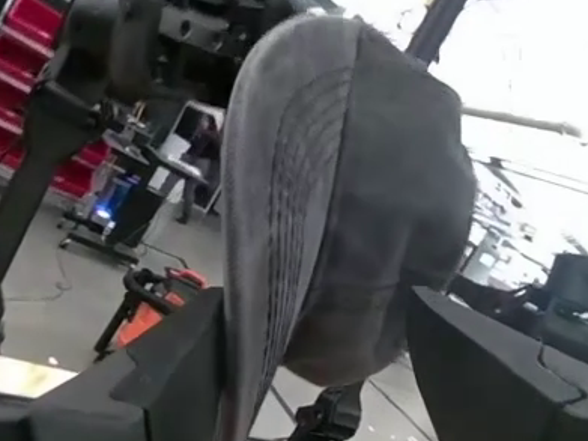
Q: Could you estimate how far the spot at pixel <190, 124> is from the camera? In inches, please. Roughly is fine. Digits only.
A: 178
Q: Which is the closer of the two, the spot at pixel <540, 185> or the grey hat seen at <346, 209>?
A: grey hat seen at <346, 209>
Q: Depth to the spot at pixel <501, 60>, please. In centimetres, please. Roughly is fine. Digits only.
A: 355
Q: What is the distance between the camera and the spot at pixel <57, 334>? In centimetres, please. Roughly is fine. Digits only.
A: 268
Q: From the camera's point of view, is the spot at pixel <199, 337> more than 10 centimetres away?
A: no
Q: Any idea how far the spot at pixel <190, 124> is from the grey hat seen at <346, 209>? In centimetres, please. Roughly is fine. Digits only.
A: 462
